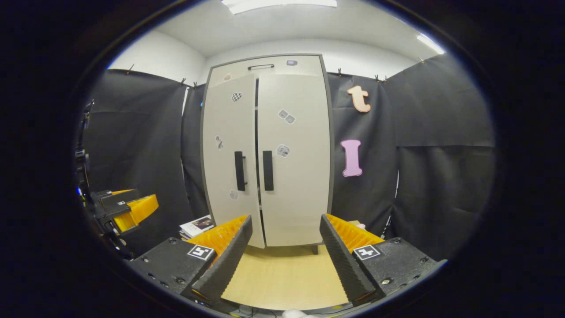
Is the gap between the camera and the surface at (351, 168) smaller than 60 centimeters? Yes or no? no
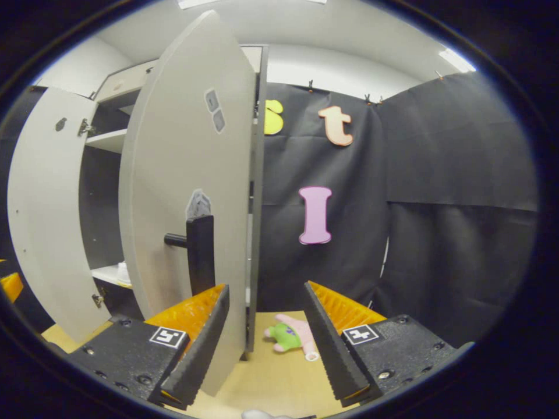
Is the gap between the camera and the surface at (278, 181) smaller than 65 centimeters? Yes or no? no
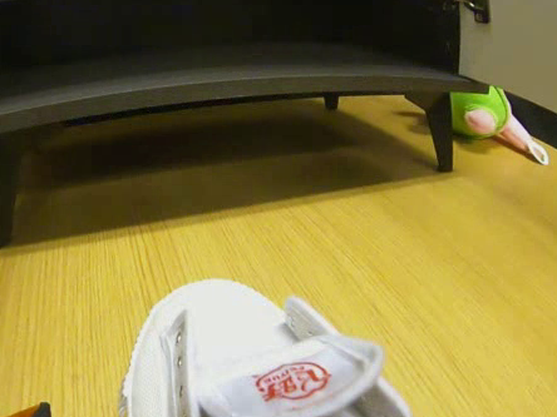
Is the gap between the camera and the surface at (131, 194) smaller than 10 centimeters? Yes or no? no
